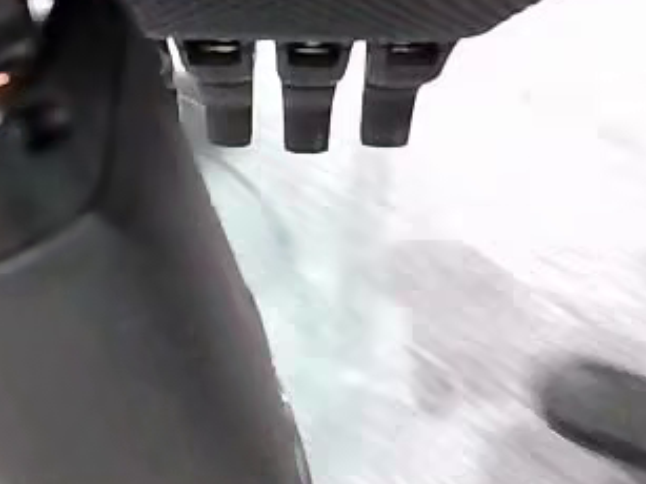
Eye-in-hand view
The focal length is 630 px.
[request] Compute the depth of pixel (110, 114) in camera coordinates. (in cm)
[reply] It's about 6.3 centimetres away.
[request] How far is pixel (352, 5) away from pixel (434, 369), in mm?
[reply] The distance is about 560 millimetres.
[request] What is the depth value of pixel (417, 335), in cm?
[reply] The camera is 61.3 centimetres from pixel (417, 335).
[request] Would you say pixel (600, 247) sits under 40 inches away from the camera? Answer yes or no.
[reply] Yes
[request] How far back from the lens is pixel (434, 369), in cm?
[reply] About 60.5 centimetres.
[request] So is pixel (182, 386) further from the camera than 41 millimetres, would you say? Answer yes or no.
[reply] Yes
